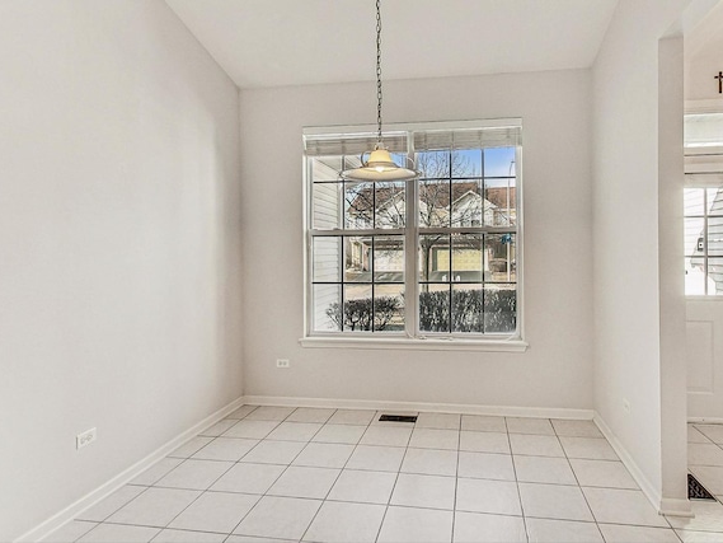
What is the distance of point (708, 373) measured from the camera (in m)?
3.68

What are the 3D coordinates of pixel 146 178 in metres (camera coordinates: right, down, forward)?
(-1.41, -0.61, 3.14)

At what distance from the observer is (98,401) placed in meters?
2.72

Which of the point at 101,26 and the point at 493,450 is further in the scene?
the point at 493,450

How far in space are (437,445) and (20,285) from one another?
106 inches

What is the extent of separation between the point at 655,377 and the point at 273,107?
372cm

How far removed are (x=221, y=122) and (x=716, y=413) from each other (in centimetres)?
476

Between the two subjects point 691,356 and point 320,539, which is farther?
point 691,356

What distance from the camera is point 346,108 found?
4281mm

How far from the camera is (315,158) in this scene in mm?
4429

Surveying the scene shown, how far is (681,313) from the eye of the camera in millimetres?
2408

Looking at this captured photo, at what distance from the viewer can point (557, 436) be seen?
11.5ft

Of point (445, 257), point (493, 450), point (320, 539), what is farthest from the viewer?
point (445, 257)

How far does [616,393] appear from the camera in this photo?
3240 mm

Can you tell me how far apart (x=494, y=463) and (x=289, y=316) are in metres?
2.22

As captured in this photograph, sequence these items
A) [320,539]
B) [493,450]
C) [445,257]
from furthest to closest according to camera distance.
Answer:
[445,257] > [493,450] > [320,539]

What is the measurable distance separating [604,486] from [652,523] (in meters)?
0.40

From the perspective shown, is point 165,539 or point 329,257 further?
point 329,257

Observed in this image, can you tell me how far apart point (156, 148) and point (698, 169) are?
4089 millimetres

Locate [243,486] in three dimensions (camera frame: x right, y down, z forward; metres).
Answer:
(-0.70, 1.27, 2.80)

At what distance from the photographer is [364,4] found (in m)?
3.30

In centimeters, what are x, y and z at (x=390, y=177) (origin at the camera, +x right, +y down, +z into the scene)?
(17, -55, 276)

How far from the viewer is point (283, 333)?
4.41m
